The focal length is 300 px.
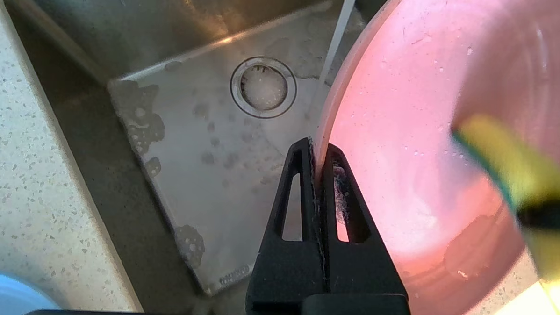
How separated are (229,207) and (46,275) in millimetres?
268

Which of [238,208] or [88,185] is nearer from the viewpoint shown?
[88,185]

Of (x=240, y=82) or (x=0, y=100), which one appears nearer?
(x=0, y=100)

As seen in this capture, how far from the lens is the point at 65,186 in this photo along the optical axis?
0.259 meters

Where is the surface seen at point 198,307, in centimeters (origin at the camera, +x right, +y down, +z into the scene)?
(-11.5, 21.3, 42.5)

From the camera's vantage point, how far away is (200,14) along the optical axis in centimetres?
47.3

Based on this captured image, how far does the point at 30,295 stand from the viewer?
0.225 m

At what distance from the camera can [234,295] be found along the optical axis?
1.485 ft

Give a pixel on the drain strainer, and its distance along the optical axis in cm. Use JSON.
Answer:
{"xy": [262, 87], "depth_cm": 54.4}

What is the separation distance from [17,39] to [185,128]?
0.240 metres

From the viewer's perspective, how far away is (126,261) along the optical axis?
278 mm

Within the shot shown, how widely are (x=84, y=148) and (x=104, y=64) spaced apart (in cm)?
20.7

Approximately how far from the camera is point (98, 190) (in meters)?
0.293

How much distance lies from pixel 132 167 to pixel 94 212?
0.621 ft

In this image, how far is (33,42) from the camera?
31.9 centimetres

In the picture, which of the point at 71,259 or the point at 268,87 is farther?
the point at 268,87

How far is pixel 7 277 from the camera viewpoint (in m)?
0.225

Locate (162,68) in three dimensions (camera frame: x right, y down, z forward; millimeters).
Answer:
(-199, -151, 518)
